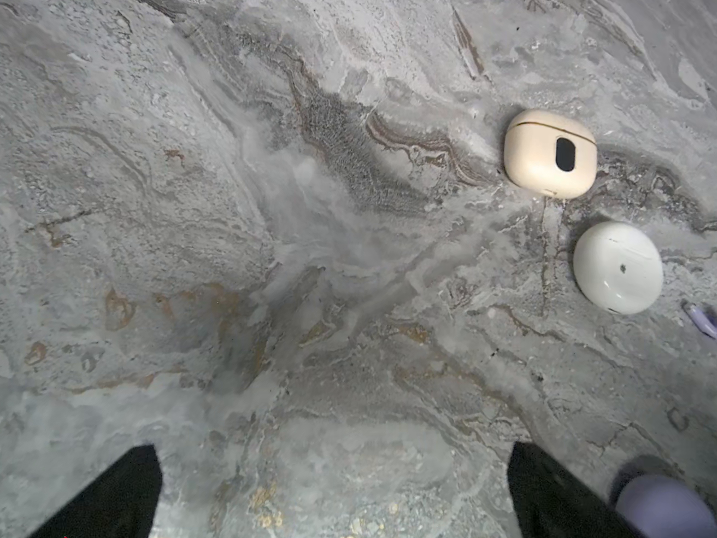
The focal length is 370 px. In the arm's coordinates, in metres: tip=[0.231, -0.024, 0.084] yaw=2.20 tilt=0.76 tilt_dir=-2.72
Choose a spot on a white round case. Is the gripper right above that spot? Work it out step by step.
White round case: at (617, 267)
Going straight down, the gripper lands at: (301, 426)
Gap right in the picture: about 0.168 m
Gap up in the picture: about 0.072 m
Picture right, in the arm's axes = (cos(yaw), sin(yaw)) = (cos(2.20), sin(2.20)) = (-0.589, 0.808)
Picture up, in the arm's axes = (-sin(yaw), cos(yaw)) = (-0.808, -0.589)
Move = gap right * picture right + gap up * picture up = 0.168 * (-0.589, 0.808) + 0.072 * (-0.808, -0.589) = (-0.157, 0.093) m
New position = tip + move = (0.231, -0.024) + (-0.157, 0.093) = (0.074, 0.069) m
Length of the move = sqrt((-0.157)^2 + 0.093^2) = 0.182 m
Lined up (within 0.02 m)? 0.182 >= 0.02, so no
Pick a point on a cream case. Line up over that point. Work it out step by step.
Cream case: at (550, 153)
Going straight down, the gripper lands at: (301, 426)
Gap right in the picture: about 0.133 m
Gap up in the picture: about 0.130 m
Picture right, in the arm's axes = (cos(yaw), sin(yaw)) = (cos(2.20), sin(2.20)) = (-0.589, 0.808)
Picture up, in the arm's axes = (-sin(yaw), cos(yaw)) = (-0.808, -0.589)
Move = gap right * picture right + gap up * picture up = 0.133 * (-0.589, 0.808) + 0.130 * (-0.808, -0.589) = (-0.183, 0.031) m
New position = tip + move = (0.231, -0.024) + (-0.183, 0.031) = (0.048, 0.007) m
Length of the move = sqrt((-0.183)^2 + 0.031^2) = 0.186 m
Lined up to begin with (within 0.02 m)? 0.186 >= 0.02, so no
